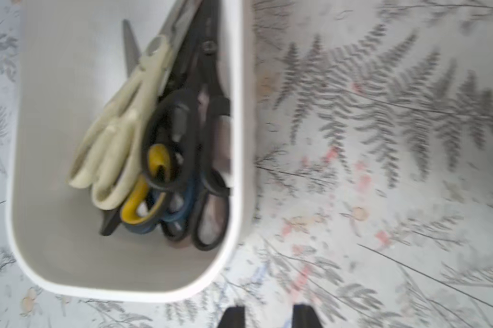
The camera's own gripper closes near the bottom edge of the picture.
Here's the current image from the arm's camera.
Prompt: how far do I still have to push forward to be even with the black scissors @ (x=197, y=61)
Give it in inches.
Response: 7 inches

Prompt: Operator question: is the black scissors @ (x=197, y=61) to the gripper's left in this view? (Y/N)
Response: Y

